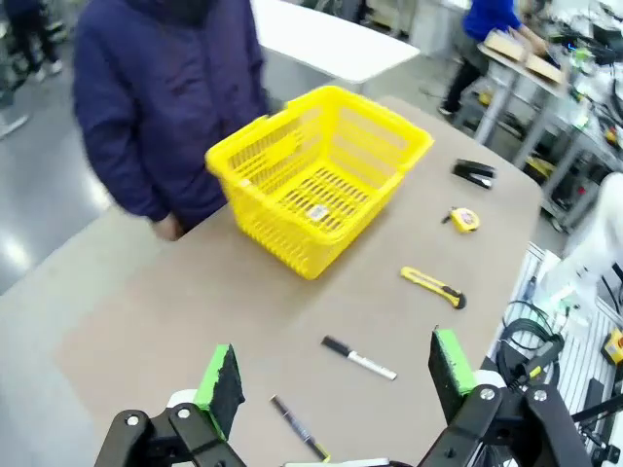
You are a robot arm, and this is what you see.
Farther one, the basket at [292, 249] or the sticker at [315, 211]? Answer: the sticker
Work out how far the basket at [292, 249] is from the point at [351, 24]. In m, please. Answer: 1.37 meters
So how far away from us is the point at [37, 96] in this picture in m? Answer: 2.28 meters
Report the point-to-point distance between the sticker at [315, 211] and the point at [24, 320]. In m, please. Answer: 1.65 meters
